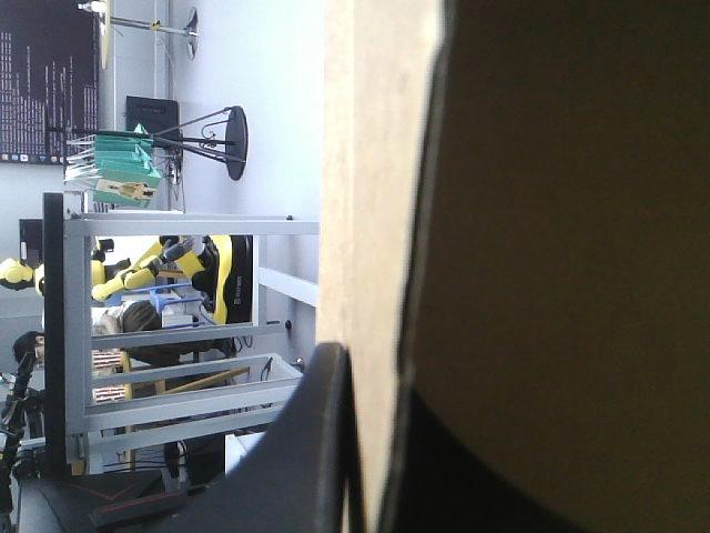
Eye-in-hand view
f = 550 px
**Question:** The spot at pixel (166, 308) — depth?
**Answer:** 3.19 m

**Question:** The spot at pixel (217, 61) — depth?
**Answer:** 3.78 m

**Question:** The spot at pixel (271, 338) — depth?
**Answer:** 2.88 m

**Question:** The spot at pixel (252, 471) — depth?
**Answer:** 0.07 m

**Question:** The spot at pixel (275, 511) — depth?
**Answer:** 0.06 m

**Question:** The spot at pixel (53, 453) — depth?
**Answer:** 1.50 m

